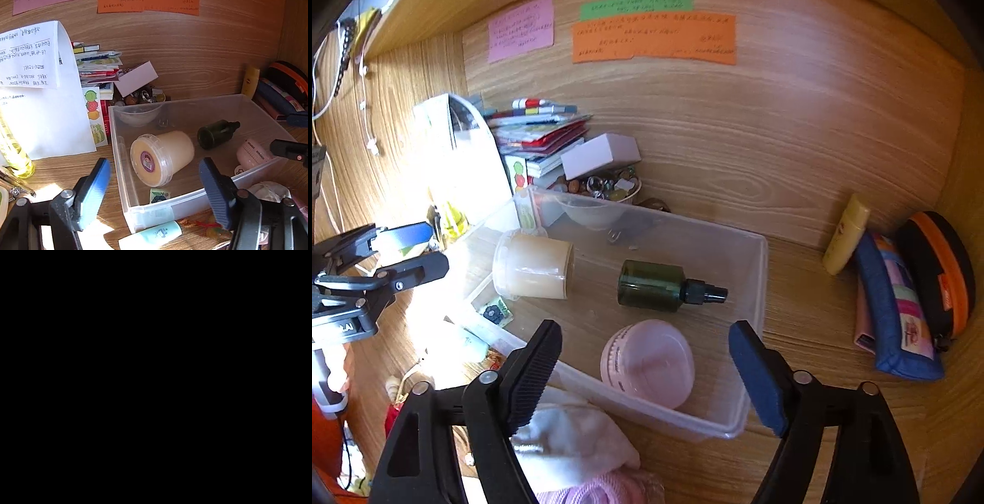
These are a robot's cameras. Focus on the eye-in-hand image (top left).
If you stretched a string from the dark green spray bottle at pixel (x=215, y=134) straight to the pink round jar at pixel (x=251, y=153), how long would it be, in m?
Around 0.076 m, point to point.
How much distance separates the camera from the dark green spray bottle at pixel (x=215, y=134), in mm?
Somewhere near 262 mm.
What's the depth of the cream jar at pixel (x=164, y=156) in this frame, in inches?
The depth is 7.4 in.
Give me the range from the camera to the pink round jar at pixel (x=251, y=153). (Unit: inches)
7.7 in from the camera.
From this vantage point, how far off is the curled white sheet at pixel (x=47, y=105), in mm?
Its depth is about 199 mm.
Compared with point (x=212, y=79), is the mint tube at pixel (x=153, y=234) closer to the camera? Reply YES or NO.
YES
